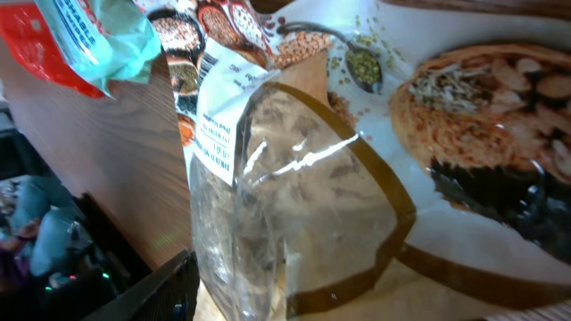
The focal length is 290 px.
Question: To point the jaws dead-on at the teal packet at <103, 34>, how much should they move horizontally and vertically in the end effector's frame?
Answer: left by 8.7cm, then up by 6.9cm

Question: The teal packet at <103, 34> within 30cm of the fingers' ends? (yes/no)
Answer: yes

